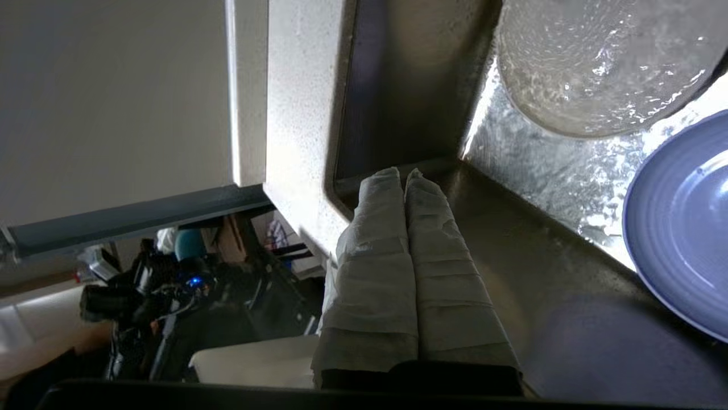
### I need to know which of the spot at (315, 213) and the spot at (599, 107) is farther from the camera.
spot at (315, 213)

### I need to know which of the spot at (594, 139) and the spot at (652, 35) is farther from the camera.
spot at (594, 139)

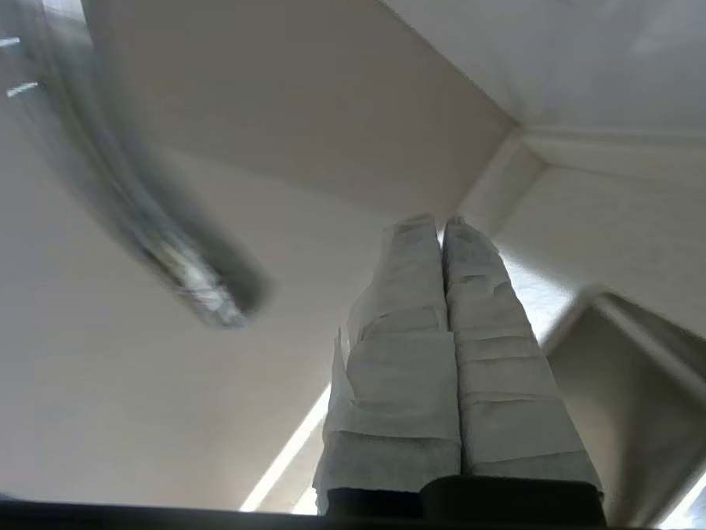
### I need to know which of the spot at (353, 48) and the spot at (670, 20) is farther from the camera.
spot at (353, 48)

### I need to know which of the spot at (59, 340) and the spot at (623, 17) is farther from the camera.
spot at (59, 340)

